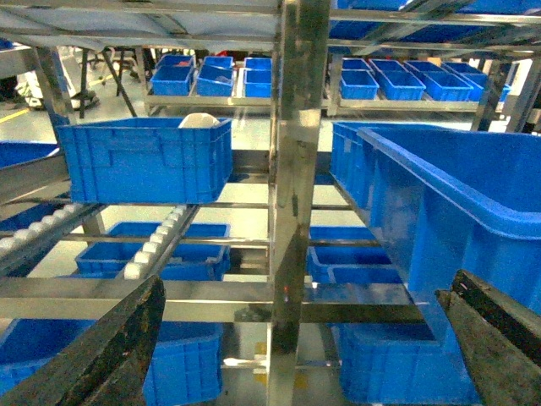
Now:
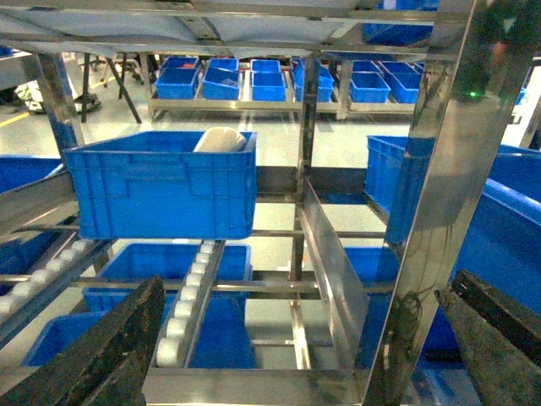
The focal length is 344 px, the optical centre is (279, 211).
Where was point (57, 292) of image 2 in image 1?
[51, 242]
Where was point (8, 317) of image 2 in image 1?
[8, 253]
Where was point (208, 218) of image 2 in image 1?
[179, 185]
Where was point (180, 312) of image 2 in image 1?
[147, 249]
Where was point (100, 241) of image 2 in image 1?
[88, 206]
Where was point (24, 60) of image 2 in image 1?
[24, 53]
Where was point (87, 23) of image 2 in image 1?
[74, 18]
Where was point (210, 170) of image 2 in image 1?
[180, 143]
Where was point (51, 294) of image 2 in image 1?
[45, 242]
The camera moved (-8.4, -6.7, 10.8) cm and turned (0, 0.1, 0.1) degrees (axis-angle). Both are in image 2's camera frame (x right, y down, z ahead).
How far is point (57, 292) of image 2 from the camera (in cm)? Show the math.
Match in image 1: (51, 242)
Lens distortion: small
Without the rotation = (51, 242) rotated by (0, -0.1, -0.1) degrees = (50, 242)
Parallax in y = 242 − 292 = -50 px
Pixels from centre = 242 − 211 = 31 px
Depth = (focal length × move down − pixels from centre × move ahead) ÷ parallax = (344 × (-6.7) − 31 × 10.8) ÷ (-50) = (-2304.8 − 334.8) ÷ (-50) = -2639.6 ÷ (-50) = 52.8 cm
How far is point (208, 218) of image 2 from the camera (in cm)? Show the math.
Match in image 1: (179, 185)
Lens distortion: small
Without the rotation = (179, 185) rotated by (0, -0.1, -0.1) degrees = (178, 185)
Parallax in y = 185 − 218 = -33 px
Pixels from centre = 185 − 211 = -26 px
Depth = (focal length × move down − pixels from centre × move ahead) ÷ parallax = (344 × (-6.7) − (-26) × 10.8) ÷ (-33) = (-2304.8 − (-280.8)) ÷ (-33) = -2024 ÷ (-33) = 61.3 cm
